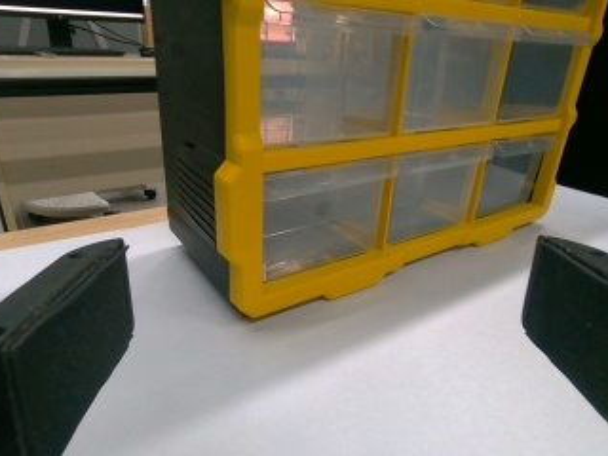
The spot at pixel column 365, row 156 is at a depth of 12 inches.
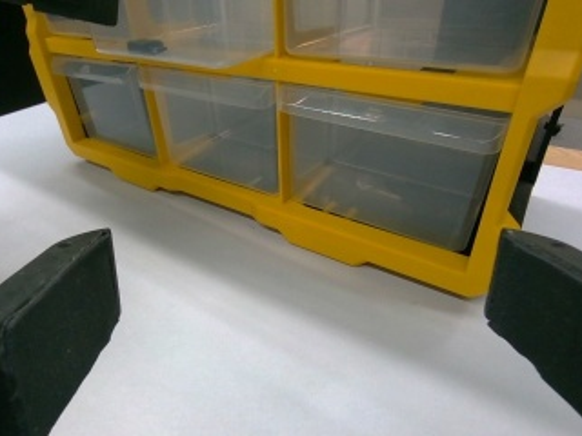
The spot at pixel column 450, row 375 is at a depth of 7 inches.
